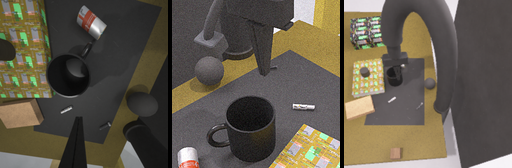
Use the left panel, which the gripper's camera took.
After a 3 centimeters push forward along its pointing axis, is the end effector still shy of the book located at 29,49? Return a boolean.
True
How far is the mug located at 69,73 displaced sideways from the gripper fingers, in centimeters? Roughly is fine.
4 centimeters left.
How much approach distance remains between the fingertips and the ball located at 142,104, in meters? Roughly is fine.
Approximately 0.04 meters.
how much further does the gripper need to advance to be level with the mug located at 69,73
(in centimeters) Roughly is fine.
Approximately 10 centimeters.
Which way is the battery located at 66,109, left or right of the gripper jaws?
Left.
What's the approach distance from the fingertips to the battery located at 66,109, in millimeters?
Approximately 98 millimeters.
